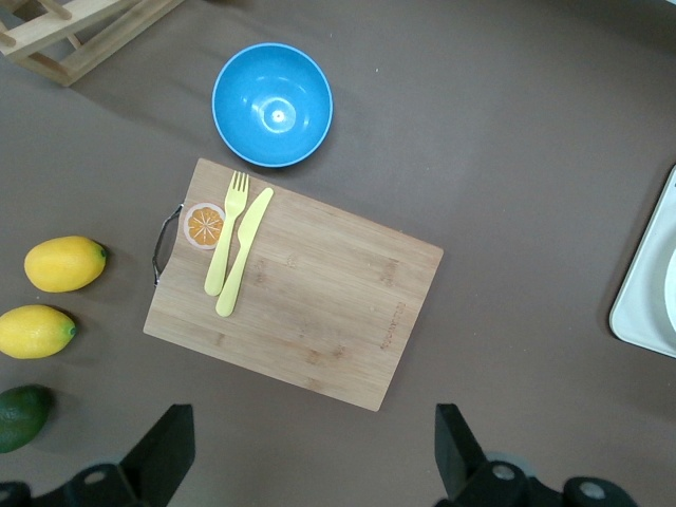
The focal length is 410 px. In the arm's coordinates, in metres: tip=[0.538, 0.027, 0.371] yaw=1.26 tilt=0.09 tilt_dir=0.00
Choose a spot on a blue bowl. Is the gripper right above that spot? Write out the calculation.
Blue bowl: at (274, 105)
Spot straight below the gripper: (325, 258)
Offset right in the picture ≈ -0.060 m
Offset up in the picture ≈ 0.191 m
Picture right, in the arm's axes = (cos(yaw), sin(yaw)) = (cos(1.26), sin(1.26)) = (0.306, 0.952)
Picture up, in the arm's axes = (-sin(yaw), cos(yaw)) = (-0.952, 0.306)
Move = offset right × picture right + offset up × picture up = -0.060 × (0.306, 0.952) + 0.191 × (-0.952, 0.306) = (-0.200, 0.001) m
New position = tip + move = (0.538, 0.027) + (-0.200, 0.001) = (0.338, 0.028) m
Length of the move = √((-0.200)² + 0.001²) = 0.200 m
Lined up (within 0.02 m)? 0.200 ≥ 0.02, so no
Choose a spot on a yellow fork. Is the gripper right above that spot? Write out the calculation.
Yellow fork: at (226, 237)
Spot straight below the gripper: (325, 258)
Offset right in the picture ≈ -0.124 m
Offset up in the picture ≈ 0.030 m
Picture right, in the arm's axes = (cos(yaw), sin(yaw)) = (cos(1.26), sin(1.26)) = (0.306, 0.952)
Picture up, in the arm's axes = (-sin(yaw), cos(yaw)) = (-0.952, 0.306)
Move = offset right × picture right + offset up × picture up = -0.124 × (0.306, 0.952) + 0.030 × (-0.952, 0.306) = (-0.067, -0.109) m
New position = tip + move = (0.538, 0.027) + (-0.067, -0.109) = (0.471, -0.082) m
Length of the move = √((-0.067)² + (-0.109)²) = 0.128 m
Lined up (within 0.02 m)? 0.128 ≥ 0.02, so no
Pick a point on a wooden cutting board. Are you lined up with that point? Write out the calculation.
Wooden cutting board: at (306, 302)
Spot straight below the gripper: (325, 258)
Offset right in the picture ≈ -0.026 m
Offset up in the picture ≈ -0.057 m
Picture right, in the arm's axes = (cos(yaw), sin(yaw)) = (cos(1.26), sin(1.26)) = (0.306, 0.952)
Picture up, in the arm's axes = (-sin(yaw), cos(yaw)) = (-0.952, 0.306)
Move = offset right × picture right + offset up × picture up = -0.026 × (0.306, 0.952) + (-0.057) × (-0.952, 0.306) = (0.046, -0.042) m
New position = tip + move = (0.538, 0.027) + (0.046, -0.042) = (0.584, -0.015) m
Length of the move = √(0.046² + (-0.042)²) = 0.062 m
Lined up (within 0.02 m)? 0.062 ≥ 0.02, so no
